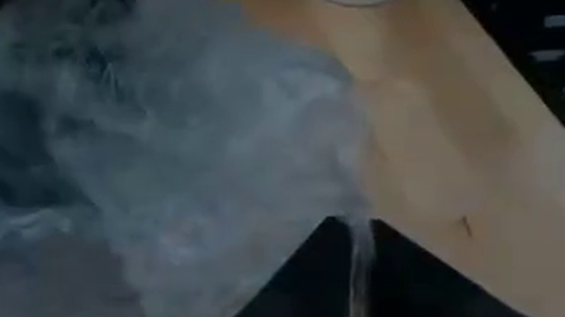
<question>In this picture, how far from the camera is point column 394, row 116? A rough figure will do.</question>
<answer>About 0.30 m</answer>
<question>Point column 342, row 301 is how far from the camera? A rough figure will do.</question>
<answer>About 0.07 m</answer>
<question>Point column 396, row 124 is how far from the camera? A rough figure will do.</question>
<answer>About 0.30 m</answer>
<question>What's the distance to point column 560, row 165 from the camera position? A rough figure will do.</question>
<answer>About 0.30 m</answer>
